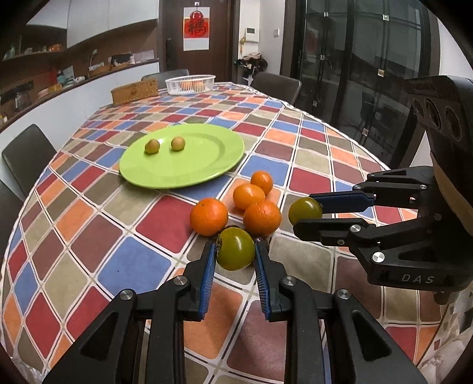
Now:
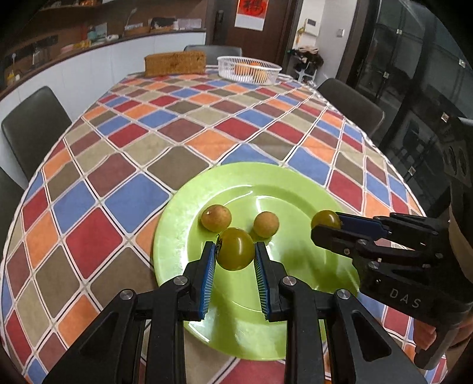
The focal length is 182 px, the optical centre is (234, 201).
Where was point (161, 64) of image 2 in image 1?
[124, 94]
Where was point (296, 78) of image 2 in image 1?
[246, 85]
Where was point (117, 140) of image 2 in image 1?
[100, 140]
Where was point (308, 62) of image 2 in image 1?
[253, 68]
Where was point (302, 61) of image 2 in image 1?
[247, 68]
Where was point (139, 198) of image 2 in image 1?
[115, 155]
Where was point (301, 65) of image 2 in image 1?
[248, 72]
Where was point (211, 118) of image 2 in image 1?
[158, 117]
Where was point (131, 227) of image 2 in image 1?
[110, 165]
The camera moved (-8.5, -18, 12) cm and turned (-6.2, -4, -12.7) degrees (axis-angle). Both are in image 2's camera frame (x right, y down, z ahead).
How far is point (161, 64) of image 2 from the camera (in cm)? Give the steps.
Same point in image 1: (124, 94)
Lens distortion: too large to triangulate
Depth by eye ≈ 52.8 cm
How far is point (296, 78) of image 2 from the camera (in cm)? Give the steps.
Same point in image 1: (246, 85)
Lens distortion: too large to triangulate
Depth by eye ≈ 159.0 cm
